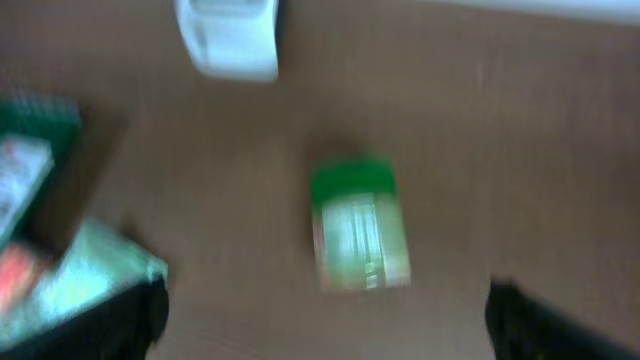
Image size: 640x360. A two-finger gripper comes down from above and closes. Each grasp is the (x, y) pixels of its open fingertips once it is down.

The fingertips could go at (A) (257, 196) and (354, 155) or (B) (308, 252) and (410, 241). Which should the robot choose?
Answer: B

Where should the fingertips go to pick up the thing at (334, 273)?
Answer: [[301, 228], [410, 218]]

